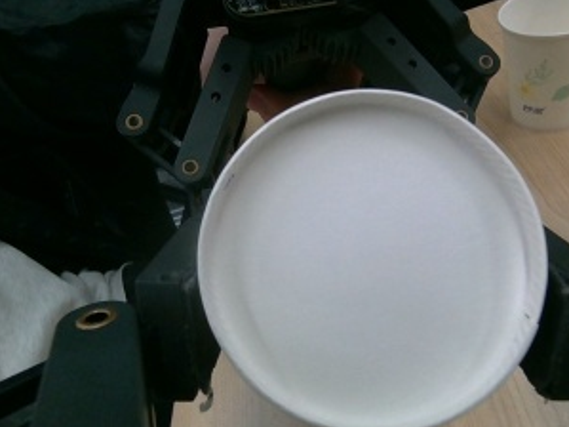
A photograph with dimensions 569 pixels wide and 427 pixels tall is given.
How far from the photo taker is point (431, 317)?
2.59 inches

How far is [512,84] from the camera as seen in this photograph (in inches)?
11.03

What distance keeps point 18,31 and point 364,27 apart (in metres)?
0.248

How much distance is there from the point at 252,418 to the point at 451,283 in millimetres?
198

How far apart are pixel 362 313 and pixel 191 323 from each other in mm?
28

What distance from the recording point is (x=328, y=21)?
0.135m

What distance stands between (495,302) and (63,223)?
1.264 ft

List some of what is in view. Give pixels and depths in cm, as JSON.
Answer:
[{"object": "cup", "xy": [373, 262], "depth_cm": 6.8}]

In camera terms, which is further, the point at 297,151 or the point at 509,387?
the point at 509,387

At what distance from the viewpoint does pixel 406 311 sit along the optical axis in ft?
0.217

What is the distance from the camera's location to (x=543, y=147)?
0.278 metres

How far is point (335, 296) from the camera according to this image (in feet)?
0.222

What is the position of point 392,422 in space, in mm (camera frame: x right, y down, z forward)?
(17, 33, 65)

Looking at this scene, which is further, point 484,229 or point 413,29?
point 413,29

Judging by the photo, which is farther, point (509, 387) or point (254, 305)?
point (509, 387)

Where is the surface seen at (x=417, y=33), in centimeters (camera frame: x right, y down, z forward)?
(4.6, -6.2, 13.9)

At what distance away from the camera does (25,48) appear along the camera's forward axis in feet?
0.929

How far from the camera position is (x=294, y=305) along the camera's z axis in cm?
6.9
